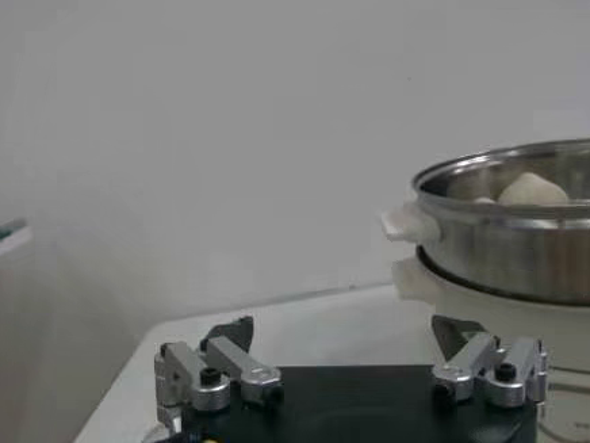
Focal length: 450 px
distance from the steamer at (559, 252) to the point at (4, 285) is roughly 0.807m
The scene depth at the steamer at (559, 252) is 0.289m.
The point at (10, 77) lies at roughly 0.670m from the camera.
